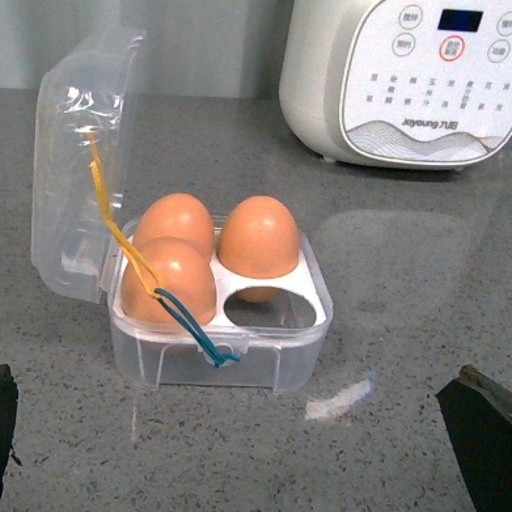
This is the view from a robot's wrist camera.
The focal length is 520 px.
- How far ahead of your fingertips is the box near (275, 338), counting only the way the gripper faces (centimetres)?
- approximately 9.6 centimetres
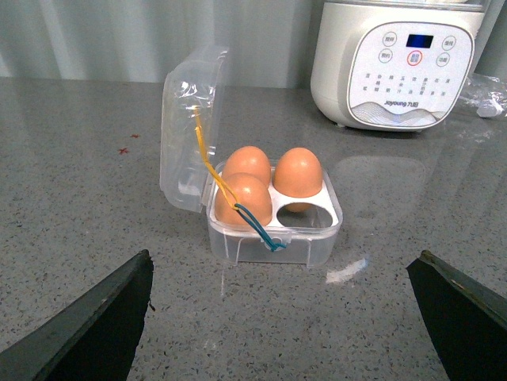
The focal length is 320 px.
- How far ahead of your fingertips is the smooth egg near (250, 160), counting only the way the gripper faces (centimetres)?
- approximately 15.6 centimetres
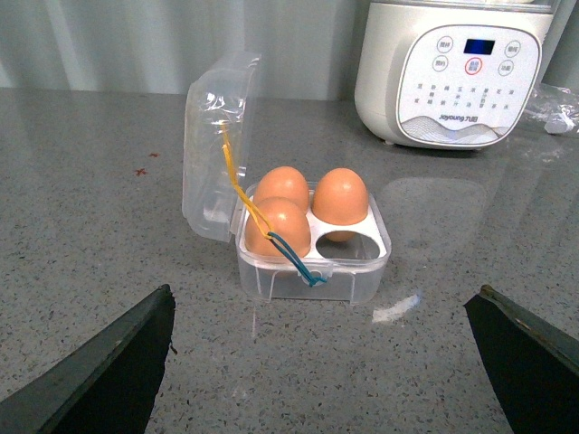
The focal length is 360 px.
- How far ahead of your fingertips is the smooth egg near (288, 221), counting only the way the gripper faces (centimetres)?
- approximately 10.9 centimetres
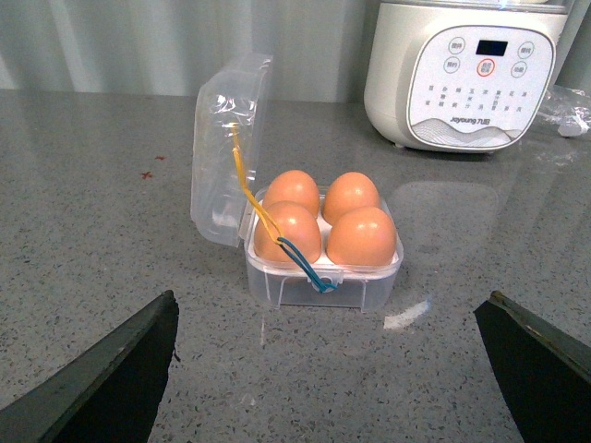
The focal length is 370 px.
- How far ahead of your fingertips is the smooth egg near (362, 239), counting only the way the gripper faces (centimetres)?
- approximately 10.3 centimetres
